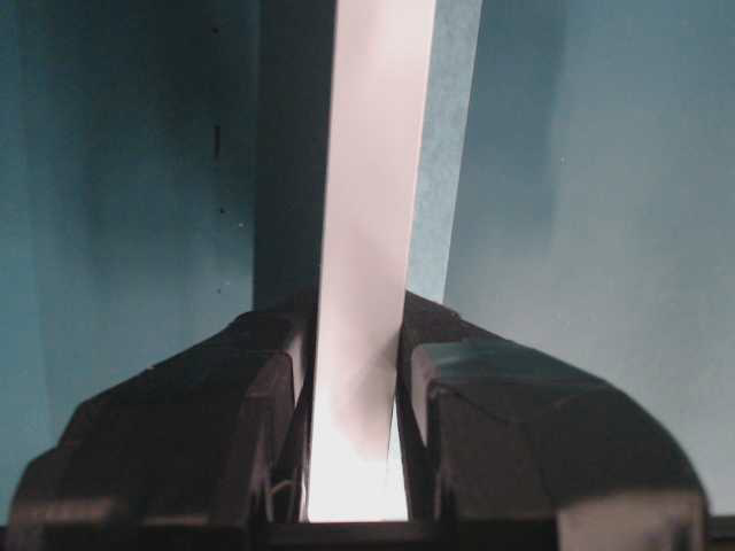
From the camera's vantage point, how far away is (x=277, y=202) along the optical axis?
0.168m

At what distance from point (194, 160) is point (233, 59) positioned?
2.4 cm

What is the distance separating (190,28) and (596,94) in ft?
0.293

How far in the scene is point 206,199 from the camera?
0.550 feet

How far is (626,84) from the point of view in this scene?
0.525 feet

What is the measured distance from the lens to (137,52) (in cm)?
15.6

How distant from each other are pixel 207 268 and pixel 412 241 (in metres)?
0.049

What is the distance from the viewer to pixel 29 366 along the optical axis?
182 mm

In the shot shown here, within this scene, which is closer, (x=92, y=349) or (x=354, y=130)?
(x=354, y=130)

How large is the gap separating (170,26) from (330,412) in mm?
87

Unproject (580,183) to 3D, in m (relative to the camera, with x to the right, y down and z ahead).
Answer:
(0.052, -0.020, 0.168)

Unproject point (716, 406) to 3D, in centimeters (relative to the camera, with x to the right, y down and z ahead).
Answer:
(9.4, 3.5, 18.9)

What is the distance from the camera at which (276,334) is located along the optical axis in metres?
0.115

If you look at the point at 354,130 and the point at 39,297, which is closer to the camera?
the point at 354,130

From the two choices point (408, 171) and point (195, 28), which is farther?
point (195, 28)

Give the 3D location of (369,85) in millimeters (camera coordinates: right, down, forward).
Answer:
(2, -30, 116)

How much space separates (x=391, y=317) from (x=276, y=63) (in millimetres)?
64

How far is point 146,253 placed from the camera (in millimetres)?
172

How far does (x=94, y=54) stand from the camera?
0.156m

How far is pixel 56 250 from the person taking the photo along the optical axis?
17.2 centimetres

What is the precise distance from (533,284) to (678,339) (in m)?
0.041
